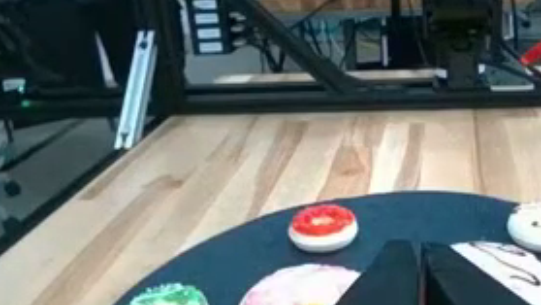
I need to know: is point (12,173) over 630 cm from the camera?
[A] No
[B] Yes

[A]

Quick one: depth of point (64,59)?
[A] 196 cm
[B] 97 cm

[B]

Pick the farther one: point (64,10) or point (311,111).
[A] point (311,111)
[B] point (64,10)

[B]

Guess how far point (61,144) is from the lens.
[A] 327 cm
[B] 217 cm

[A]

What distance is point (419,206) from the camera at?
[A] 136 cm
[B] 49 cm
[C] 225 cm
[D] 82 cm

[B]

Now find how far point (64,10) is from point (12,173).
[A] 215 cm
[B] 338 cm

[A]

